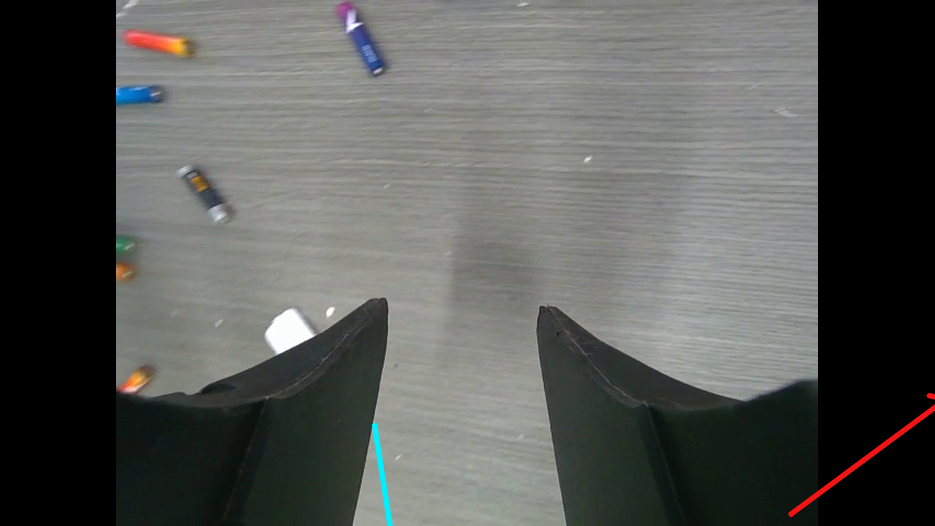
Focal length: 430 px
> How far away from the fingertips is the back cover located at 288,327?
15.8 centimeters
